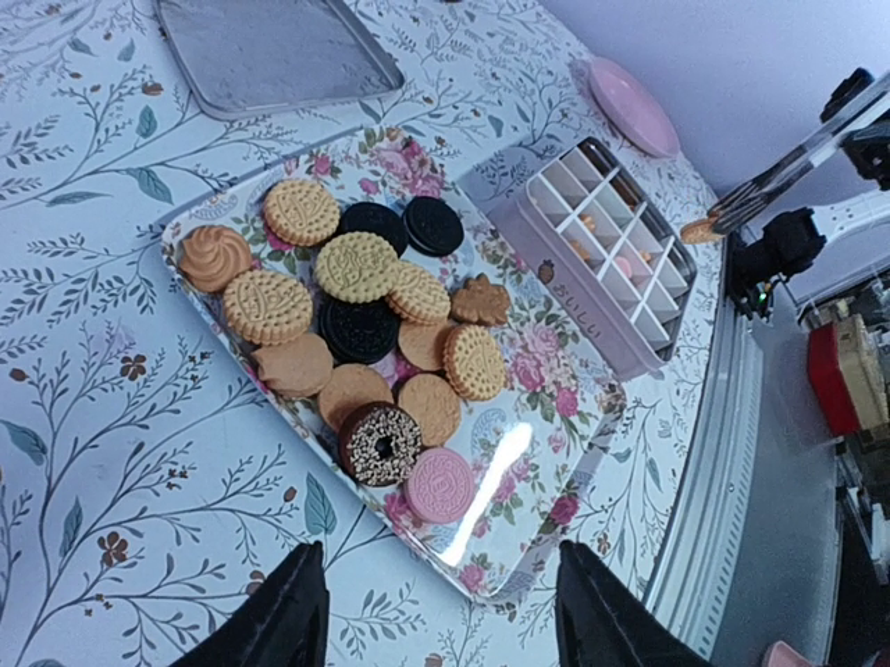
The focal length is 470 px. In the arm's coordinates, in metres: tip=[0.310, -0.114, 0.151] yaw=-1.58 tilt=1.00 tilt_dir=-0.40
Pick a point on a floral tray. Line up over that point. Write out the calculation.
Floral tray: at (533, 443)
Where the gripper would land: (289, 543)
Error right in the image ≈ 0.158 m
Error up in the image ≈ 0.068 m
Image right, in the arm's axes = (cos(yaw), sin(yaw)) = (cos(-1.58), sin(-1.58)) = (-0.009, -1.000)
Image up, in the arm's axes = (-sin(yaw), cos(yaw)) = (1.000, -0.009)
Move = error right × image right + error up × image up = 0.158 × (-0.009, -1.000) + 0.068 × (1.000, -0.009) = (0.067, -0.159) m
New position = tip + move = (0.310, -0.114) + (0.067, -0.159) = (0.377, -0.273) m
Length of the move = √(0.067² + (-0.159)²) = 0.173 m
Lined up to begin with (within 0.02 m)? 0.173 ≥ 0.02, so no
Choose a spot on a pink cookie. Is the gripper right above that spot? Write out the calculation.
Pink cookie: at (440, 487)
Where the gripper would land: (289, 543)
Error right in the image ≈ 0.081 m
Error up in the image ≈ 0.036 m
Image right, in the arm's axes = (cos(yaw), sin(yaw)) = (cos(-1.58), sin(-1.58)) = (-0.009, -1.000)
Image up, in the arm's axes = (-sin(yaw), cos(yaw)) = (1.000, -0.009)
Move = error right × image right + error up × image up = 0.081 × (-0.009, -1.000) + 0.036 × (1.000, -0.009) = (0.035, -0.081) m
New position = tip + move = (0.310, -0.114) + (0.035, -0.081) = (0.345, -0.195) m
Length of the move = √(0.035² + (-0.081)²) = 0.088 m
Lined up (within 0.02 m)? 0.088 ≥ 0.02, so no
